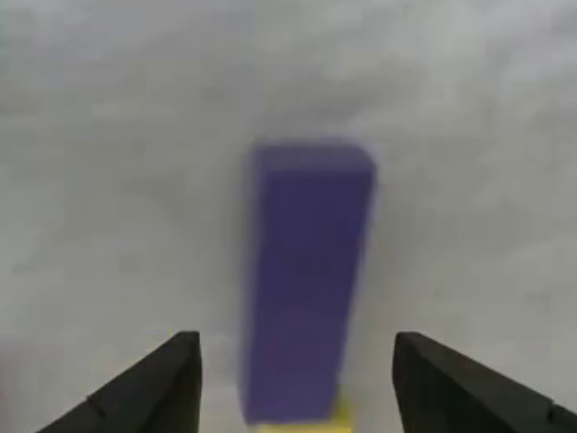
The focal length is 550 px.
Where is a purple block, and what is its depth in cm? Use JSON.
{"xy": [312, 176], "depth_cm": 11.4}
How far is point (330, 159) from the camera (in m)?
0.120
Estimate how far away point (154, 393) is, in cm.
7.6
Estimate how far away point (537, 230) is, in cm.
15.3
